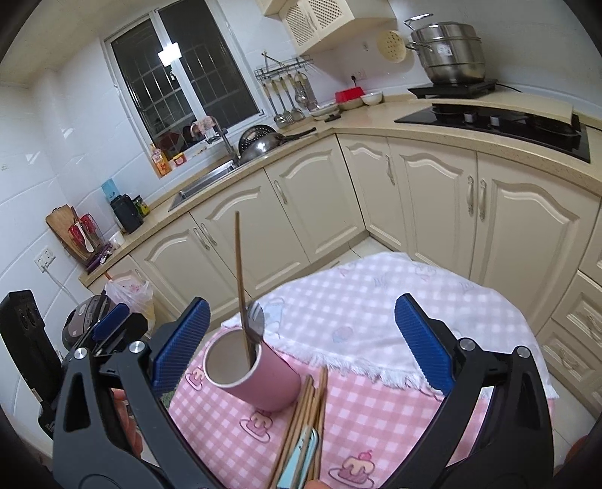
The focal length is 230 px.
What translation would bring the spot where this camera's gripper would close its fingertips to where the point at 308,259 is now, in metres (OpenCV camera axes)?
(0.031, 0.133, 1.297)

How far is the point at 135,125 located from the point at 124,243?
844 millimetres

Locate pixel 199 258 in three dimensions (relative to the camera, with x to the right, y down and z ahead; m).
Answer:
(-0.551, 0.145, 1.153)

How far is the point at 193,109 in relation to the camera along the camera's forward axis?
1.381 meters

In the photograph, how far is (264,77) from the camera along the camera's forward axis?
1.385m

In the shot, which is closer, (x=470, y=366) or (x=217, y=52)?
(x=470, y=366)

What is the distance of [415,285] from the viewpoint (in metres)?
0.322

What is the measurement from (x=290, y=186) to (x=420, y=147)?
0.691 metres

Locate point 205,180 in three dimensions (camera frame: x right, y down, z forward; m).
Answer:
(-0.622, -0.327, 1.364)

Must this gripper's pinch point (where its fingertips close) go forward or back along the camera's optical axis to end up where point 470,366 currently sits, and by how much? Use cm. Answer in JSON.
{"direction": "back", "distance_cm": 7.7}

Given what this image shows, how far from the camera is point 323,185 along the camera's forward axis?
1271 millimetres

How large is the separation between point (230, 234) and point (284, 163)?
18.04 inches

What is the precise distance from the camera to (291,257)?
1.373m

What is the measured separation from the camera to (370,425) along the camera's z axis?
189 mm

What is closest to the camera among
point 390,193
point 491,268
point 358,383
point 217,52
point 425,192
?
point 358,383

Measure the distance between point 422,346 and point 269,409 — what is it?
0.261m

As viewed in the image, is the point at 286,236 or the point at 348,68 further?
the point at 348,68

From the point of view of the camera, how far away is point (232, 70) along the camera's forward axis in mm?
1364

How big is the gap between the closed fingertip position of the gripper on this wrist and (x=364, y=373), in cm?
20.1

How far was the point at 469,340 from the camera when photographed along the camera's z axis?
0.213ft

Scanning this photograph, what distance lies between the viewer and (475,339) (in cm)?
21.0

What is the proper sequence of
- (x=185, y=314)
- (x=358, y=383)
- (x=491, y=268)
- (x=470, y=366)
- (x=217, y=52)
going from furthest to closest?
(x=217, y=52), (x=491, y=268), (x=358, y=383), (x=185, y=314), (x=470, y=366)

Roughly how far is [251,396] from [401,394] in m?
0.174

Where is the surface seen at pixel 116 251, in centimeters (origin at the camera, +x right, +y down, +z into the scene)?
(-104.5, 11.3, 99.2)

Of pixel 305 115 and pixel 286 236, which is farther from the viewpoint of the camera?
pixel 305 115

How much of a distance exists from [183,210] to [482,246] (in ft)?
4.188

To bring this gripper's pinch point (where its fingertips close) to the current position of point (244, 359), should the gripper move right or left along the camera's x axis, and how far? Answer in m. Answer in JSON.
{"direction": "left", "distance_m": 0.079}
